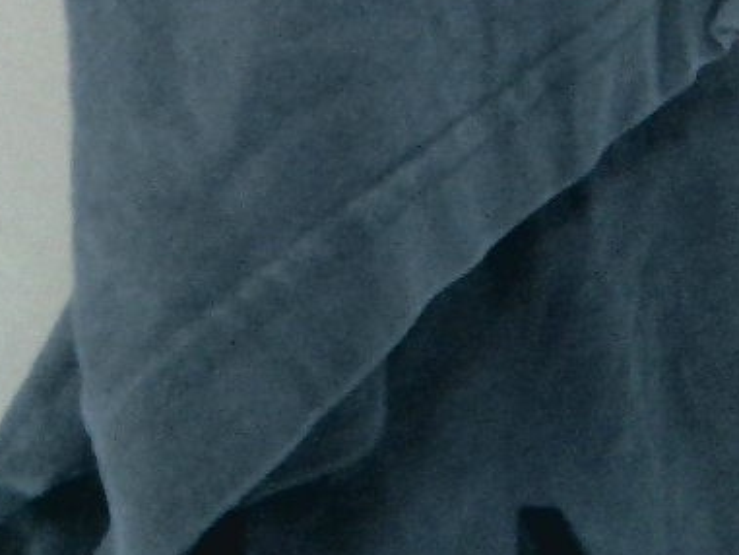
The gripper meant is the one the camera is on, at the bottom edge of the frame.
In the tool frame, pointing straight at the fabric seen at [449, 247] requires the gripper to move up.
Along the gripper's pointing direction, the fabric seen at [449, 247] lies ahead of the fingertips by 0.013 meters.
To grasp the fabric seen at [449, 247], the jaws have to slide right.
